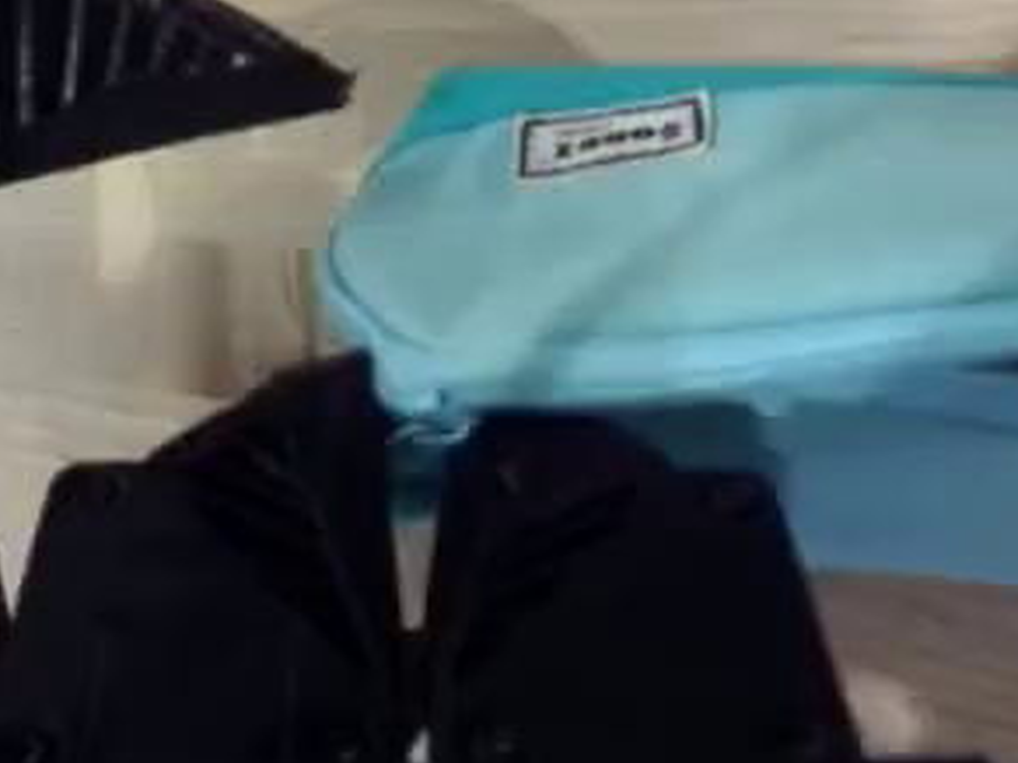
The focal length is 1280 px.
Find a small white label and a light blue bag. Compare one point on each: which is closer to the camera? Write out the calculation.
Small white label: pixel (659, 127), depth ≈ 22.0 cm
Light blue bag: pixel (785, 243), depth ≈ 19.6 cm
Compare the depths: 19.6 < 22.0
Closer: light blue bag
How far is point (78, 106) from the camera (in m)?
0.214
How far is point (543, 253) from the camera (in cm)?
20.6
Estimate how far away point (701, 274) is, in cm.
19.6
